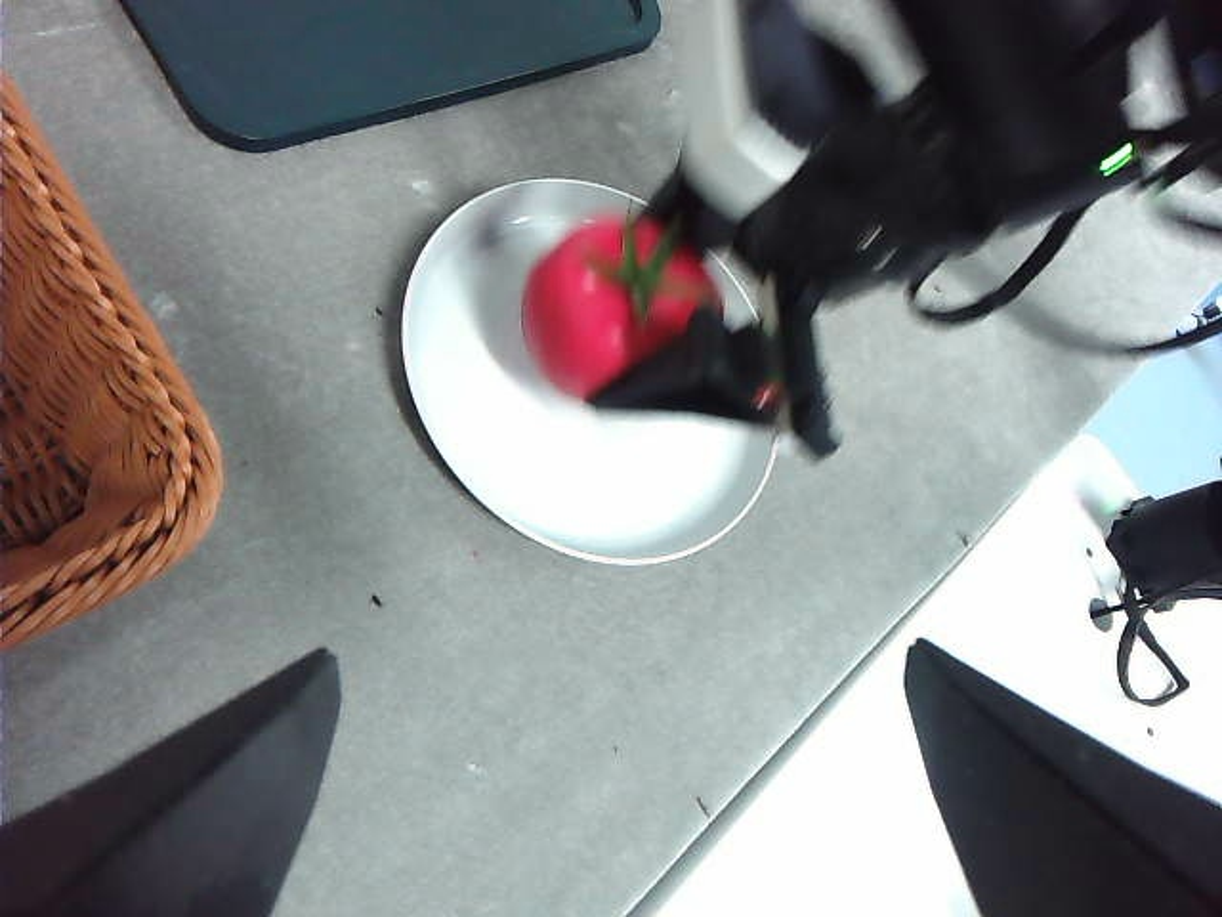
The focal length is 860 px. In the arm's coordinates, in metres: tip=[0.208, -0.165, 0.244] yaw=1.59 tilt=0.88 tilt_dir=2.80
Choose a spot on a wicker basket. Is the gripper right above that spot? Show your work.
Wicker basket: pixel (107, 444)
Going straight down, the gripper lands at: (377, 796)
Gap right in the picture: about -0.103 m
Gap up in the picture: about 0.098 m
Picture right, in the arm's axes = (cos(yaw), sin(yaw)) = (cos(1.59), sin(1.59)) = (-0.019, 1.000)
Picture up, in the arm's axes = (-sin(yaw), cos(yaw)) = (-1.000, -0.019)
Move = gap right * picture right + gap up * picture up = -0.103 * (-0.019, 1.000) + 0.098 * (-1.000, -0.019) = (-0.096, -0.105) m
Target = tip + move = (0.208, -0.165) + (-0.096, -0.105) = (0.112, -0.270) m
Length of the move = sqrt((-0.096)^2 + (-0.105)^2) = 0.142 m
Lined up (within 0.02 m)? 0.142 >= 0.02, so no
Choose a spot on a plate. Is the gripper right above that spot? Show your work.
Plate: pixel (604, 486)
Going straight down, the gripper lands at: (377, 796)
Gap right in the picture: about 0.083 m
Gap up in the picture: about 0.131 m
Picture right, in the arm's axes = (cos(yaw), sin(yaw)) = (cos(1.59), sin(1.59)) = (-0.019, 1.000)
Picture up, in the arm's axes = (-sin(yaw), cos(yaw)) = (-1.000, -0.019)
Move = gap right * picture right + gap up * picture up = 0.083 * (-0.019, 1.000) + 0.131 * (-1.000, -0.019) = (-0.133, 0.081) m
Target = tip + move = (0.208, -0.165) + (-0.133, 0.081) = (0.075, -0.084) m
Length of the move = sqrt((-0.133)^2 + 0.081^2) = 0.156 m
Lined up (within 0.02 m)? 0.156 >= 0.02, so no
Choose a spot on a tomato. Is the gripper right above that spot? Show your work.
Tomato: pixel (617, 291)
Going straight down, the gripper lands at: (377, 796)
Gap right in the picture: about 0.054 m
Gap up in the picture: about 0.175 m
Picture right, in the arm's axes = (cos(yaw), sin(yaw)) = (cos(1.59), sin(1.59)) = (-0.019, 1.000)
Picture up, in the arm's axes = (-sin(yaw), cos(yaw)) = (-1.000, -0.019)
Move = gap right * picture right + gap up * picture up = 0.054 * (-0.019, 1.000) + 0.175 * (-1.000, -0.019) = (-0.176, 0.051) m
Target = tip + move = (0.208, -0.165) + (-0.176, 0.051) = (0.032, -0.114) m
Length of the move = sqrt((-0.176)^2 + 0.051^2) = 0.183 m
Lined up (within 0.02 m)? 0.183 >= 0.02, so no
